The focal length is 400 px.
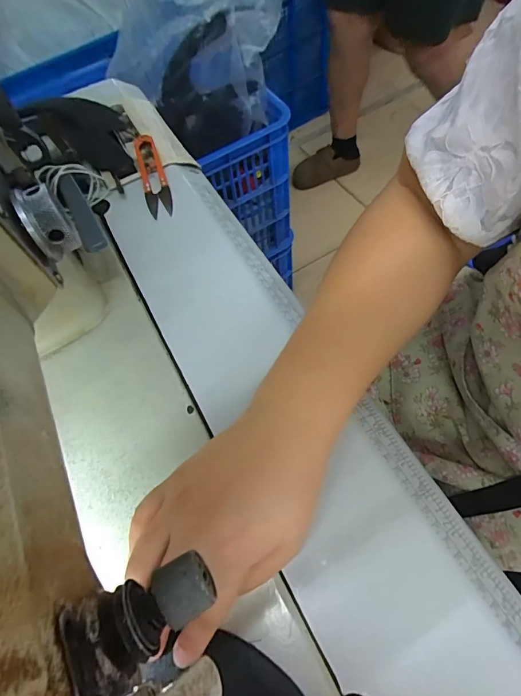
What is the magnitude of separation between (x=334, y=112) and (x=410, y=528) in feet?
4.127

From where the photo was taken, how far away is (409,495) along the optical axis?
0.269 m

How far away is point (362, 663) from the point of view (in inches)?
8.97

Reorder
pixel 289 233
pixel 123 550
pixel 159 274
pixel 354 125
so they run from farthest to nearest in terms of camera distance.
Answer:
pixel 354 125 > pixel 289 233 > pixel 159 274 > pixel 123 550

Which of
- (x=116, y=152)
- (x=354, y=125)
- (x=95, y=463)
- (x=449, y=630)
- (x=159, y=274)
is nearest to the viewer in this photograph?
(x=449, y=630)

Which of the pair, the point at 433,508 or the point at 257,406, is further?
the point at 433,508

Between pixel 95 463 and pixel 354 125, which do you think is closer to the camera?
pixel 95 463

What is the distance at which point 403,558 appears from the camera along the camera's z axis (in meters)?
0.249

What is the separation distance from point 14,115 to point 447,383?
44.8 centimetres

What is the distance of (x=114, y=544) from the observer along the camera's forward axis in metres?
0.268

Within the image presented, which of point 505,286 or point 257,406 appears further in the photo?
point 505,286

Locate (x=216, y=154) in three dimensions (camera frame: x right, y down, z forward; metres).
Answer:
(-0.072, -0.312, 0.647)

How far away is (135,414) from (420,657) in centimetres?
23.7

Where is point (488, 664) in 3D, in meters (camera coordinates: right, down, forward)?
(0.125, 0.173, 0.220)

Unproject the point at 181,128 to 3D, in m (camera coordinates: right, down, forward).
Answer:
(-0.135, -0.378, 0.691)

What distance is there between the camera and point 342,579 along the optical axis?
0.815ft

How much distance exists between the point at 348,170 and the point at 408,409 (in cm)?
114.4

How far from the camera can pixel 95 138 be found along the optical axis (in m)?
0.448

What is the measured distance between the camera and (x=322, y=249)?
1.220 metres

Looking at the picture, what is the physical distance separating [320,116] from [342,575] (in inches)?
62.98

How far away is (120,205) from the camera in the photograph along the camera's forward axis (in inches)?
16.10

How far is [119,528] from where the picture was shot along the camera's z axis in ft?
0.891

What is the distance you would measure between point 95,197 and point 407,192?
12.40 inches
